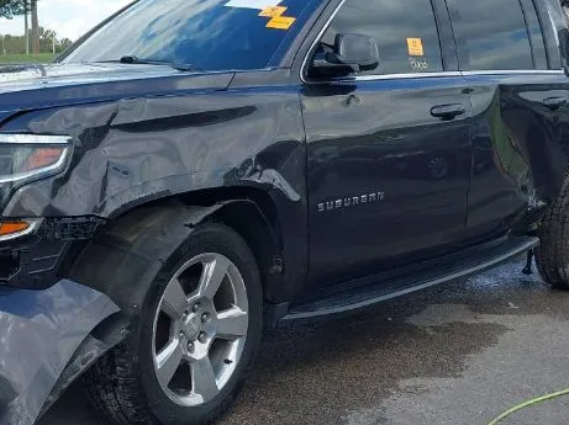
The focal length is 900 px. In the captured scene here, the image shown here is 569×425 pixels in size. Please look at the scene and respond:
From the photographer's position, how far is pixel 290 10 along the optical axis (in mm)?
3993

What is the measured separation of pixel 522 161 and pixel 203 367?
2.43m

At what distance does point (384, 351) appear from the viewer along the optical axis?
4596 millimetres

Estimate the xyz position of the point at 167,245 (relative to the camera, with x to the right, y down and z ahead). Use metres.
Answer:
(-0.41, 0.12, 3.10)

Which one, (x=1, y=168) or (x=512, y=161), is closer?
(x=1, y=168)

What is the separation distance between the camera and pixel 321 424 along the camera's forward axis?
3.63 metres

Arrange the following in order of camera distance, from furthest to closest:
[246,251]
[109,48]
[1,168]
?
[109,48], [246,251], [1,168]

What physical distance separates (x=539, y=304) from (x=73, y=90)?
3.59 meters

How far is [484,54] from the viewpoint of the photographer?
4.88 meters

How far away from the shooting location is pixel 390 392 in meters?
4.01

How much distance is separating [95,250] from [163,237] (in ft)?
0.79

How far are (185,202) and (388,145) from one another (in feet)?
3.66

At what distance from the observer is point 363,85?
3989mm

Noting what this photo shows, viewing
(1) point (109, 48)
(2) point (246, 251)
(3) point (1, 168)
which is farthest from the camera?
(1) point (109, 48)

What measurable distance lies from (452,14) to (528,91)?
0.70 m

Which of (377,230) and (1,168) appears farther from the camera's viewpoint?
(377,230)

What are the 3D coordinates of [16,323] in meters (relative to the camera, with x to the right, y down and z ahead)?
(-0.82, 0.34, 2.72)

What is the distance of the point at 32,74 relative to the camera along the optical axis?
11.8 feet

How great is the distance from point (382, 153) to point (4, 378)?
1988 mm

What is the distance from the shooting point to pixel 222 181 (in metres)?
3.29

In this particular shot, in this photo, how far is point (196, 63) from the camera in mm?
3917

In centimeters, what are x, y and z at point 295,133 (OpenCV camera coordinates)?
(4, -32, 361)

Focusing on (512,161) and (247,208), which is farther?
(512,161)
